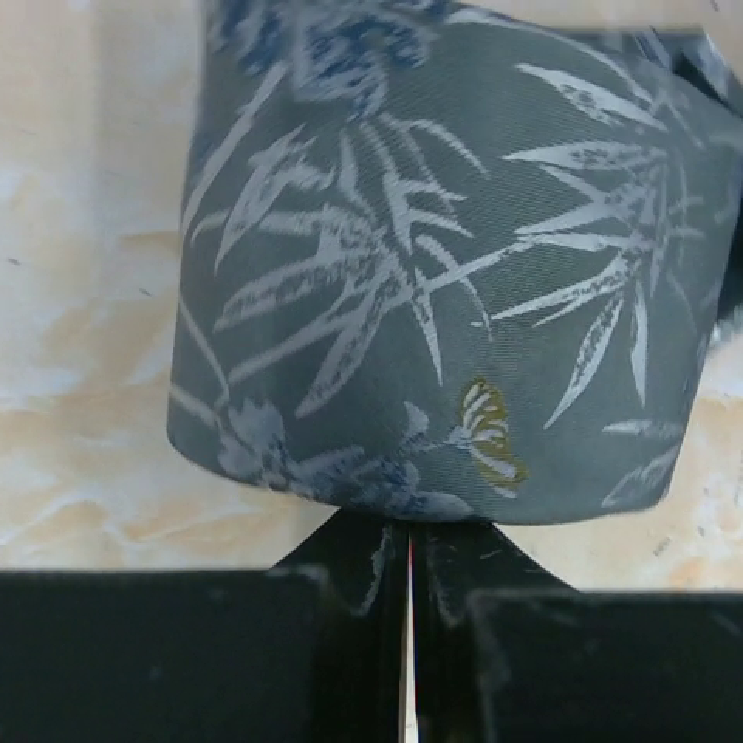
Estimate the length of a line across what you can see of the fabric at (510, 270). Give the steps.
Real size: about 8.4 cm
Opposite edges: (181, 229), (719, 297)
Size in the image = sqrt((719 - 181)^2 + (297 - 229)^2) = 542 px
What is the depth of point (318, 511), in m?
0.151
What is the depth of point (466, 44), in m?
0.084
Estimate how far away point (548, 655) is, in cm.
3.3
